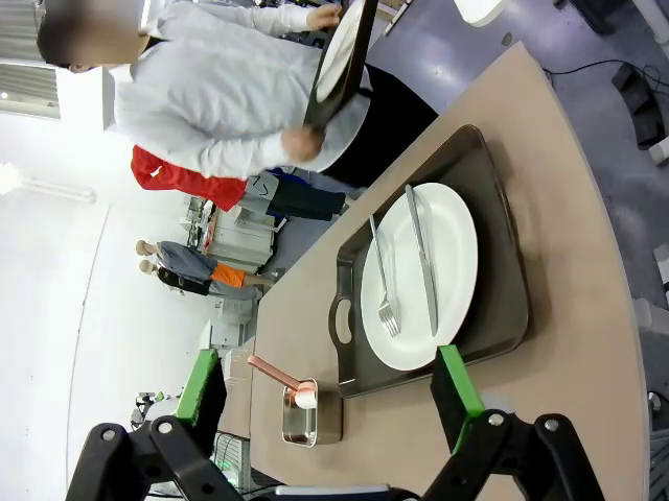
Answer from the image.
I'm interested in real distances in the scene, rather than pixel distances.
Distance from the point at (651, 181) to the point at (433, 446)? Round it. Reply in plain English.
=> Roughly 105 centimeters in a straight line.
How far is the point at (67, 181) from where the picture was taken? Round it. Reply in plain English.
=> It's about 439 centimeters away.
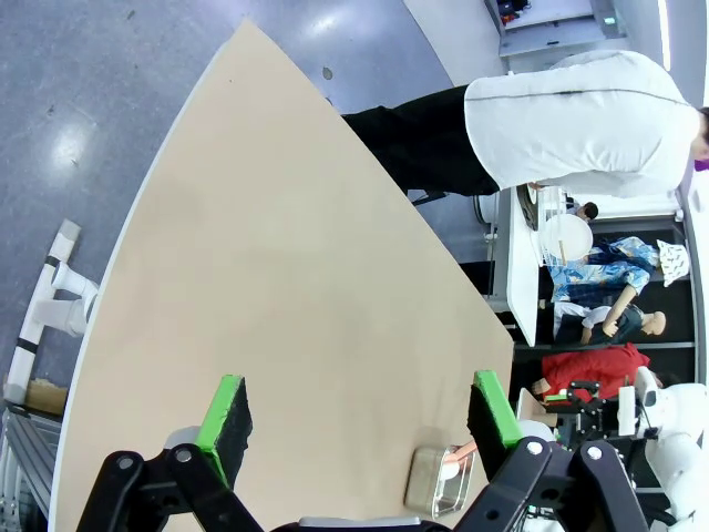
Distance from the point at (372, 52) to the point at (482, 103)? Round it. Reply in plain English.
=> Roughly 162 centimeters in a straight line.
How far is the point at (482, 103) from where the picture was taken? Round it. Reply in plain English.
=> It's about 91 centimeters away.
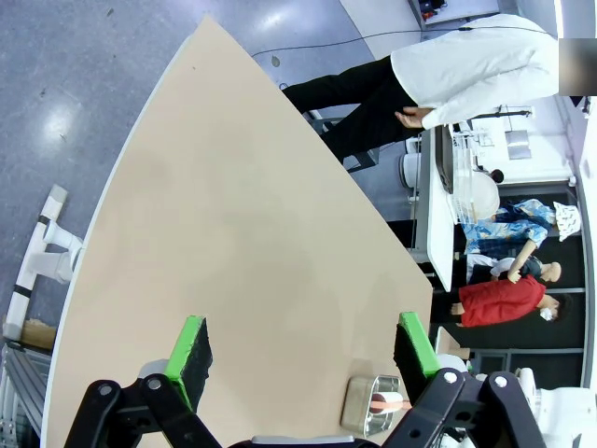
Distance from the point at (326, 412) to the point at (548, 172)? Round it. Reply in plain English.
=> Roughly 531 centimeters in a straight line.
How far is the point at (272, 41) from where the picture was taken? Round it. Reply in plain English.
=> It's about 181 centimeters away.
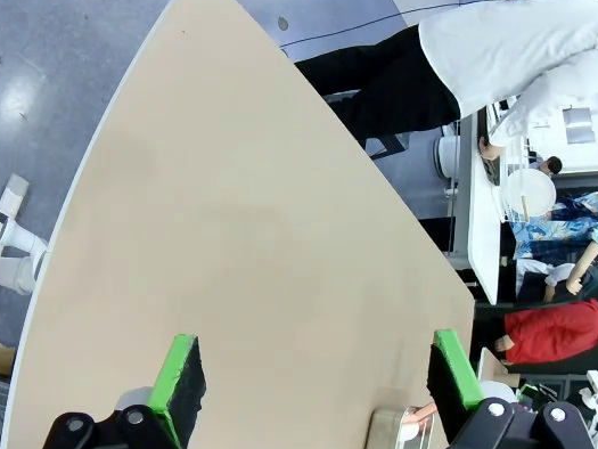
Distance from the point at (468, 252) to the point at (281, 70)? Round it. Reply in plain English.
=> Roughly 100 centimeters in a straight line.
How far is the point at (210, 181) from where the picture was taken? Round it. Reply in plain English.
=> It's about 36 centimeters away.
